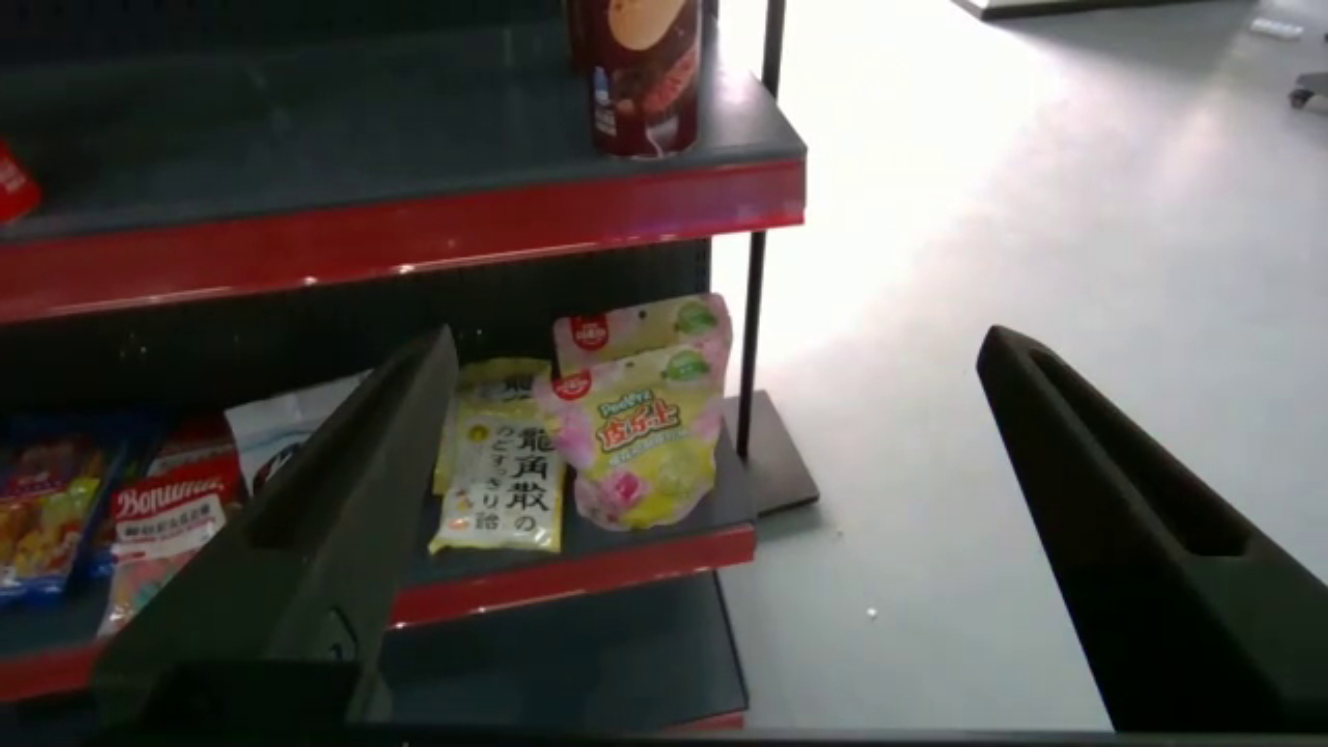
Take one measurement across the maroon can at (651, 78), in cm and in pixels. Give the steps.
True size ~ 6.1 cm
Edge pixels: (590, 78), (698, 78)
Apparent size = 698 - 590 = 108 px
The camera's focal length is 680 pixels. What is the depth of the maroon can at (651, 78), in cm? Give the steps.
Depth = focal length * true size / apparent size = 680 * 6.1 / 108 = 38.4 cm
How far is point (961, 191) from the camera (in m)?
2.31
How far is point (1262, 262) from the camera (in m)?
2.12
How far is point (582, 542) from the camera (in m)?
0.71
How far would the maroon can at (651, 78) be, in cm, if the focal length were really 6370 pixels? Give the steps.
Depth = focal length * true size / apparent size = 6370 * 6.1 / 108 = 359.8 cm
